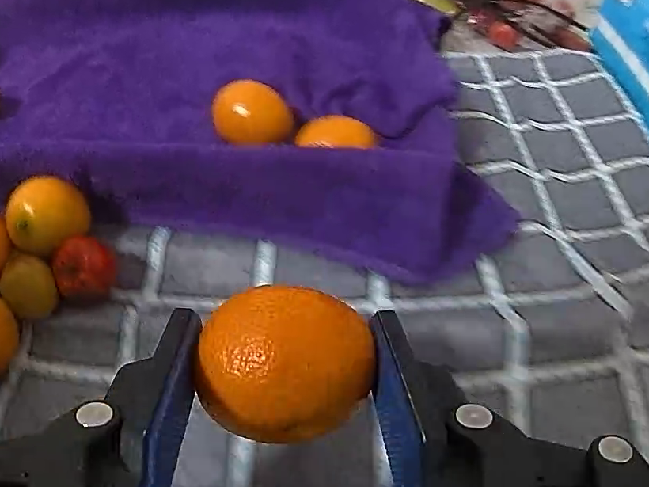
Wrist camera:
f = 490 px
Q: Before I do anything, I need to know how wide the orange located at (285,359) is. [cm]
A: 3.8 cm
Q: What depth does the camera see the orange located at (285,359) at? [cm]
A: 9.4 cm
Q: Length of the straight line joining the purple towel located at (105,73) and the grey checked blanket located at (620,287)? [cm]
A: 29.1 cm
